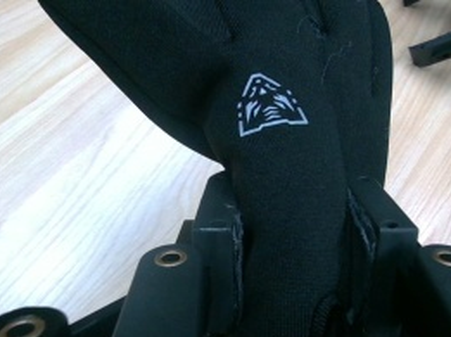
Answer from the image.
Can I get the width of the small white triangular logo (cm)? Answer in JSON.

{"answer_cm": 1.5}

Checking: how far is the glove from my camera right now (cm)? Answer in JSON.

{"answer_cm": 9.0}

